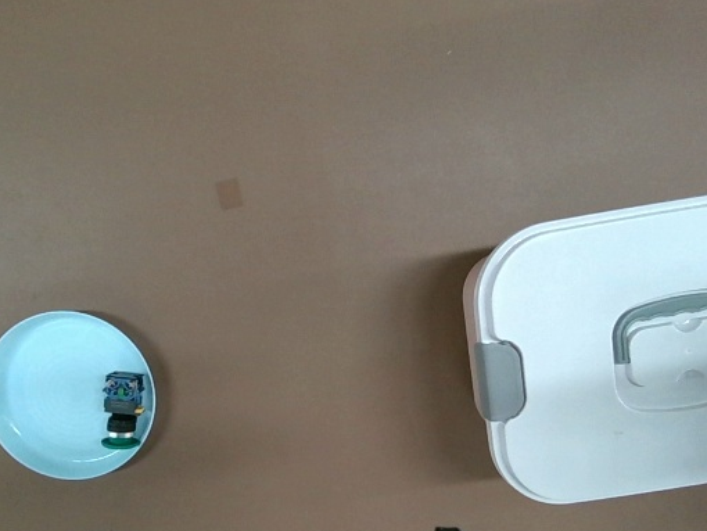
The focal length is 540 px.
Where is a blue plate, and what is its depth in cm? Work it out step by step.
Pixel: (47, 368)
Edges: (6, 333), (129, 456)
Apparent span = √((129 - 6)² + (456 - 333)²) = 174 px
True span ≈ 18.3 cm
Distance from the camera = focal length · true span / apparent span = 540 · 18.3 / 174 = 56.8 cm
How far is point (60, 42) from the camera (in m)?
0.532
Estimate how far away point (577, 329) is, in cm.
42.8
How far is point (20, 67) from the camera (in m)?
0.535
